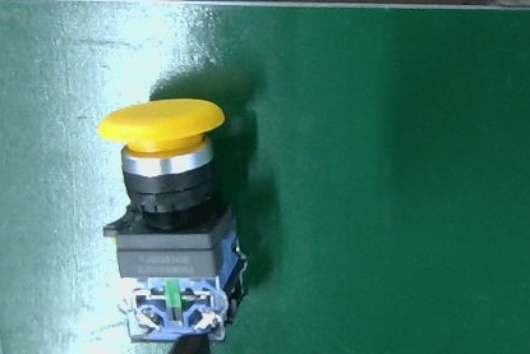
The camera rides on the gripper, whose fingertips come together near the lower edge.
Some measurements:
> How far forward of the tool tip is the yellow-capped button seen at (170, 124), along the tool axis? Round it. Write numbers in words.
three centimetres
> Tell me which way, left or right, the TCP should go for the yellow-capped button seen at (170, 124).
left
